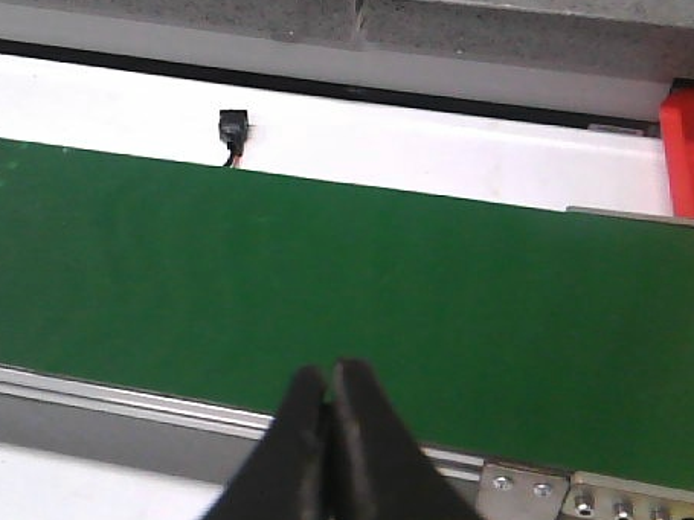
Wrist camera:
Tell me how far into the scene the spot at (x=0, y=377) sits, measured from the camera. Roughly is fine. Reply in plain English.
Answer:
From where the picture was taken, the spot at (x=0, y=377) is about 33 centimetres away.
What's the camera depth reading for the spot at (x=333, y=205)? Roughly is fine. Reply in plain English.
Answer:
The depth of the spot at (x=333, y=205) is 40 centimetres.
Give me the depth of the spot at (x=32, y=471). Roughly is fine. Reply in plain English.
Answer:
The distance from the camera to the spot at (x=32, y=471) is 37 centimetres.
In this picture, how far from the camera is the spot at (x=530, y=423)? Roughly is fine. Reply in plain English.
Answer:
The distance between the lens and the spot at (x=530, y=423) is 31 centimetres.
